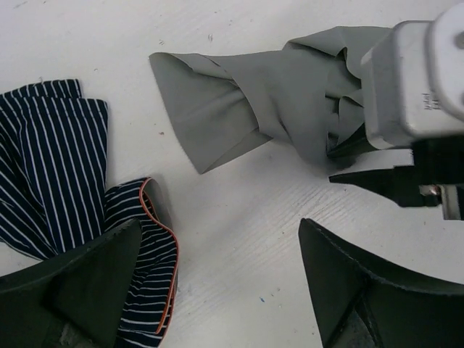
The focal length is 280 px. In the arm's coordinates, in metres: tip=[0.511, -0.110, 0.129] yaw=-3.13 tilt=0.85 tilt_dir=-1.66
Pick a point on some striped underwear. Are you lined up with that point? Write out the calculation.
Striped underwear: at (51, 166)
Going straight down, the gripper lands at: (211, 203)
Error right in the picture ≈ -0.126 m
Error up in the picture ≈ 0.031 m
Picture right, in the arm's axes = (cos(yaw), sin(yaw)) = (cos(-3.13), sin(-3.13)) = (-1.000, -0.012)
Picture up, in the arm's axes = (-sin(yaw), cos(yaw)) = (0.012, -1.000)
Move = error right × picture right + error up × picture up = -0.126 × (-1.000, -0.012) + 0.031 × (0.012, -1.000) = (0.126, -0.029) m
Goal = tip + move = (0.511, -0.110) + (0.126, -0.029) = (0.637, -0.139) m
Length of the move = √(0.126² + (-0.029)²) = 0.129 m
Lined up (within 0.02 m)? 0.129 ≥ 0.02, so no
